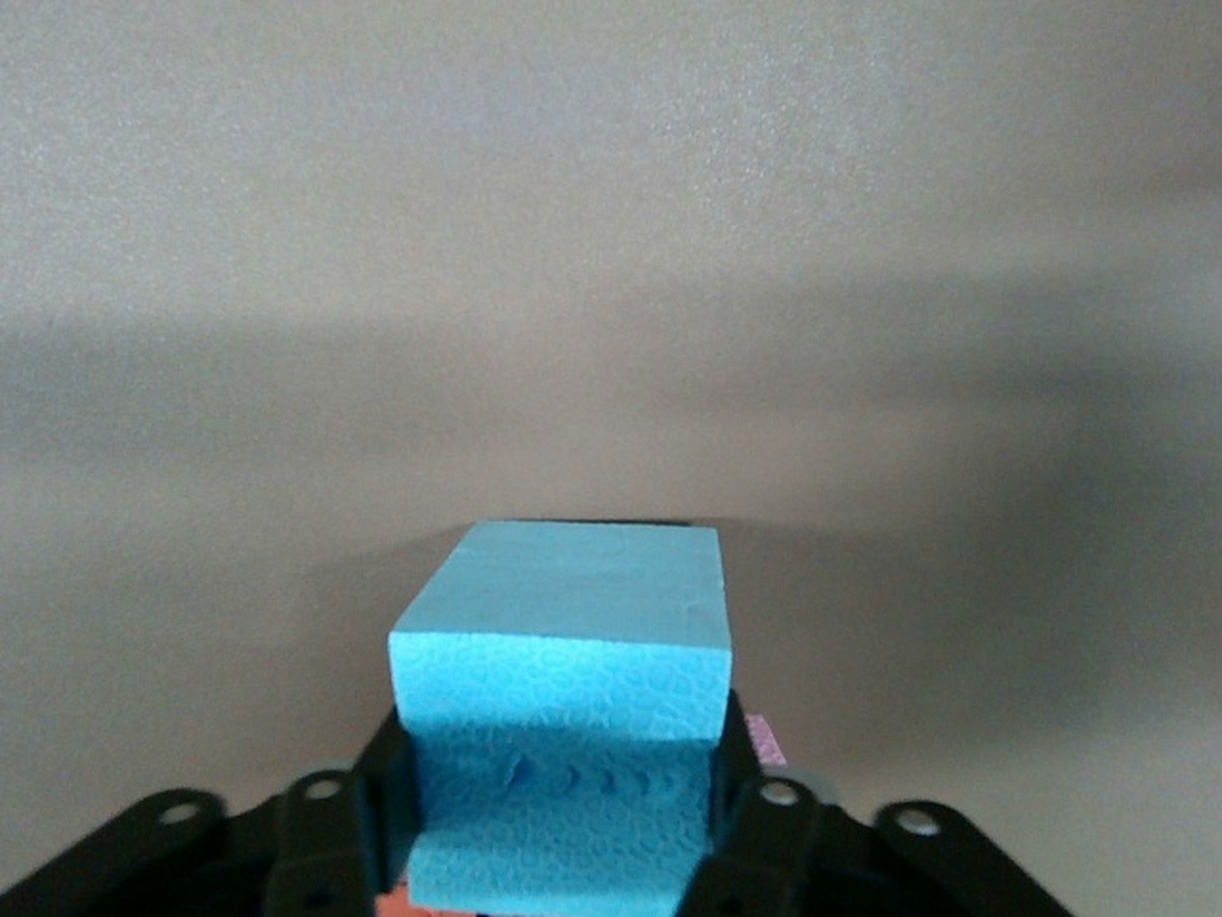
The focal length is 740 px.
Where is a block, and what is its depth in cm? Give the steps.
Pixel: (562, 650)
Endpoints: (401, 719), (722, 719)
Span in pixels = 722 - 401 = 321 px
True span ≈ 5.8 cm
Distance from the camera = focal length · true span / span in pixels = 740 · 5.8 / 321 = 13.4 cm
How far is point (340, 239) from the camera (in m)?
0.161
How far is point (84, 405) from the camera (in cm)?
16.4
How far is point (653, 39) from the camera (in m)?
0.158
